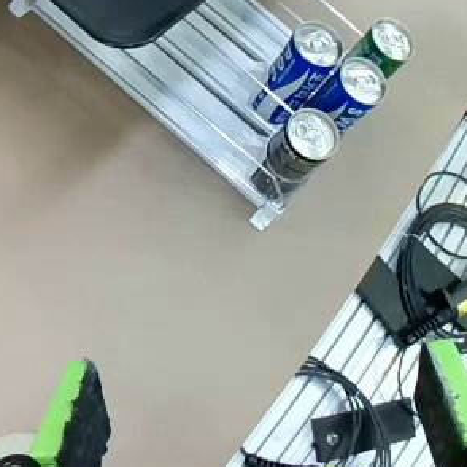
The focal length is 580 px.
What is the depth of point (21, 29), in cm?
60.7
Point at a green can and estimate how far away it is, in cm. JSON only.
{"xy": [386, 43], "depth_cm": 56.0}
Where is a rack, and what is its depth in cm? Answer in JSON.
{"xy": [196, 78], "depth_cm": 64.1}
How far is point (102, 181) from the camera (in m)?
0.579
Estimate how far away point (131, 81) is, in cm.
61.6
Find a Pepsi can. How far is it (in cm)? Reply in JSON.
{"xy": [312, 51], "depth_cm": 53.0}
